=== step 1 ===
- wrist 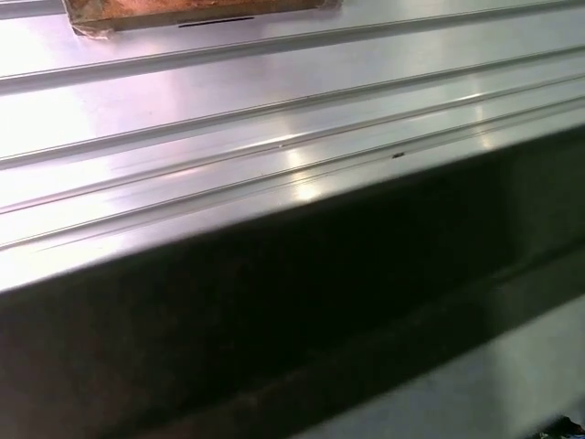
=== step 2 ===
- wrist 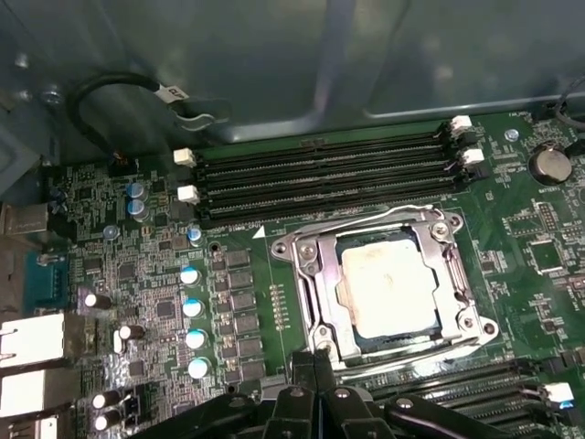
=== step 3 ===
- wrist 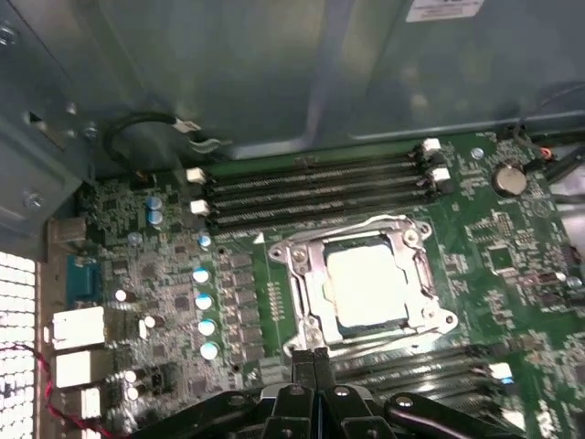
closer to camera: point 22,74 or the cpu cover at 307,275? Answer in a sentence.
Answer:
Between point 22,74 and the cpu cover at 307,275, the lens is nearest to point 22,74.
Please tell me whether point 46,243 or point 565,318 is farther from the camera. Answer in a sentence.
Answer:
From the camera's viewpoint, the farther of point 46,243 and point 565,318 is point 565,318.
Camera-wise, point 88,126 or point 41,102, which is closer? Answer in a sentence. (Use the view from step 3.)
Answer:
Looking at point 88,126 and point 41,102, the camera sits closer to point 41,102.
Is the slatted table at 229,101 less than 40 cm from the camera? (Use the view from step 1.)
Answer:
Yes.
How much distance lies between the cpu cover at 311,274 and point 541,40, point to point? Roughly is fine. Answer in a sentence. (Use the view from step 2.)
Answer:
As the crow flies, the cpu cover at 311,274 to point 541,40 is 15 cm.
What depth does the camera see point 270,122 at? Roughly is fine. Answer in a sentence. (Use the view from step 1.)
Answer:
The depth of point 270,122 is 21 cm.
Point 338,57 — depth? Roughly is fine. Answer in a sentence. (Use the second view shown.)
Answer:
Point 338,57 lies at roughly 16 cm from the camera.
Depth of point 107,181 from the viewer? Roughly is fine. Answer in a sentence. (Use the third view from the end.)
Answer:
The range from the camera to point 107,181 is 18 cm.
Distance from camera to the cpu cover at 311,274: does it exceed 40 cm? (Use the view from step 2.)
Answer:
No.
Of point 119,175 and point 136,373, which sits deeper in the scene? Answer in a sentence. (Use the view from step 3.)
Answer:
From the camera's viewpoint, the farther of point 119,175 and point 136,373 is point 119,175.
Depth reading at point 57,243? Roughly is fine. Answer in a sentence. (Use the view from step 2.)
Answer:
The picture puts point 57,243 at a depth of 17 cm.
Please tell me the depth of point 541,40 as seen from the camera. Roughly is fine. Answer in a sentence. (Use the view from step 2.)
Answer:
Relative to the camera, point 541,40 sits at a depth of 17 cm.
